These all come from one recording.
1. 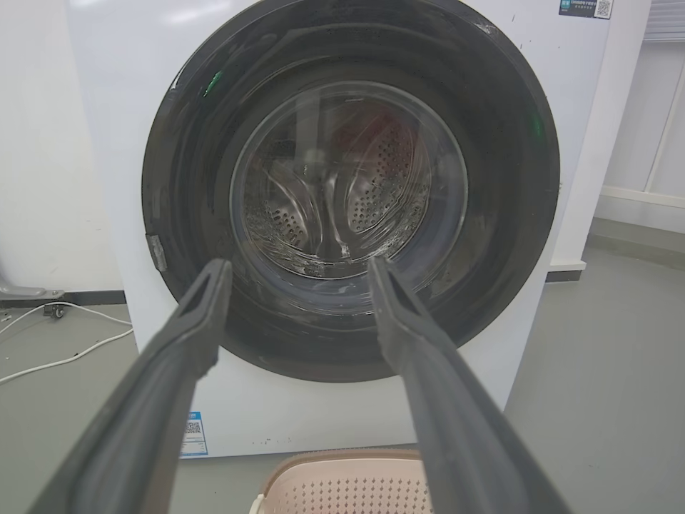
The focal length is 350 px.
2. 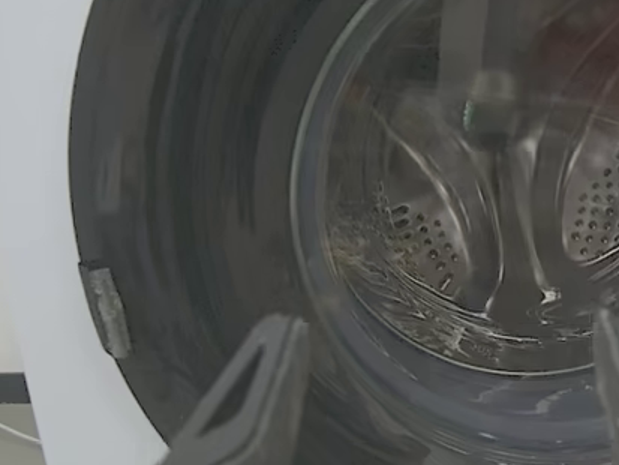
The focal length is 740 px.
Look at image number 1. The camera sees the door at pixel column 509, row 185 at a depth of 437 mm.
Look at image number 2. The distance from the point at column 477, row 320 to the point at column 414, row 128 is 130 mm.
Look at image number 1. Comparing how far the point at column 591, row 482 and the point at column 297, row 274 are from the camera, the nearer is the point at column 297, row 274.
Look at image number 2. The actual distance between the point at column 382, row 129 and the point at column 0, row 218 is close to 199 mm.
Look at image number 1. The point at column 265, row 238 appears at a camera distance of 497 mm.
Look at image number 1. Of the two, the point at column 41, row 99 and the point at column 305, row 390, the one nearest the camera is the point at column 305, row 390.
